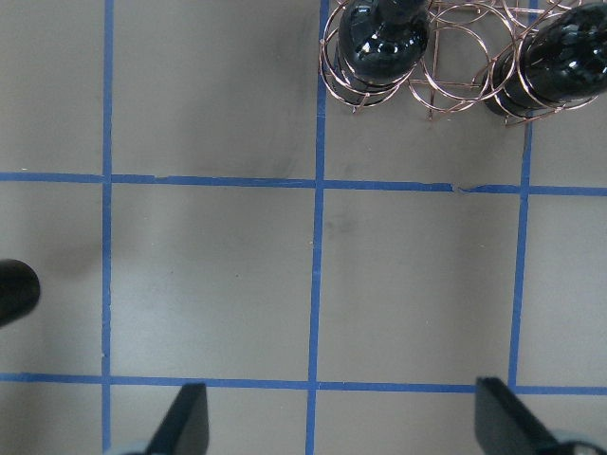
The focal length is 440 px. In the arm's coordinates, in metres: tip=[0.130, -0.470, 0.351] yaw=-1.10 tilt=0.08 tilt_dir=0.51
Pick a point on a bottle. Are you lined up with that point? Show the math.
Bottle: pixel (563, 57)
Spot straight below the gripper: (318, 273)
Gap right in the image ~ 0.191 m
Gap up in the image ~ 0.186 m
Image right, in the arm's axes = (cos(yaw), sin(yaw)) = (cos(-1.10), sin(-1.10)) = (0.454, -0.891)
Image up, in the arm's axes = (-sin(yaw), cos(yaw)) = (0.891, 0.454)
Move = gap right * image right + gap up * image up = 0.191 * (0.454, -0.891) + 0.186 * (0.891, 0.454) = (0.252, -0.086) m
Target = tip + move = (0.130, -0.470) + (0.252, -0.086) = (0.382, -0.556) m
Distance to move = sqrt(0.252**2 + (-0.086)**2) = 0.266 m
Lined up (within 0.02 m)? 0.266 >= 0.02, so no
